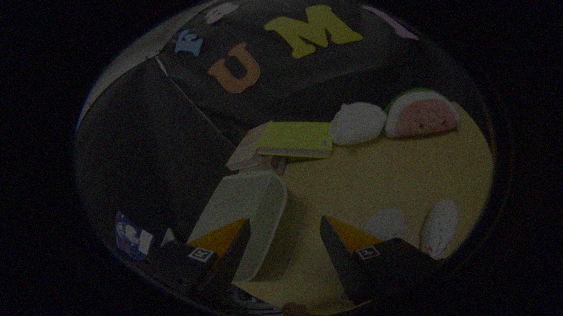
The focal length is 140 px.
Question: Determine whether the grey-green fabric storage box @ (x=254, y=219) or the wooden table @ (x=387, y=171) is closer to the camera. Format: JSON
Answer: {"value": "grey-green fabric storage box"}

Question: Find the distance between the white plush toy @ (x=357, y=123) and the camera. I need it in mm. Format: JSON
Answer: {"value_mm": 348}

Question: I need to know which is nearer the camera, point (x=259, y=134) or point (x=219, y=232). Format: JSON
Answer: {"value": "point (x=219, y=232)"}

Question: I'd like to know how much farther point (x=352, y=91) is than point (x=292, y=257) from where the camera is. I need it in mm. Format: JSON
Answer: {"value_mm": 221}

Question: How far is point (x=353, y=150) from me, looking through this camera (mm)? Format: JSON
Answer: {"value_mm": 405}

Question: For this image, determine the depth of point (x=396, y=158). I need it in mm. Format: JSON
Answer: {"value_mm": 298}

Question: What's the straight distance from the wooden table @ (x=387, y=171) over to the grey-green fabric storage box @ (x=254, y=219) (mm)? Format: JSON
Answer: {"value_mm": 328}

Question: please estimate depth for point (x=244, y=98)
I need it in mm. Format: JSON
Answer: {"value_mm": 647}

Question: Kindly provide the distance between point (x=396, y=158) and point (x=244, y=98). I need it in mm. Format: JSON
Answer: {"value_mm": 727}

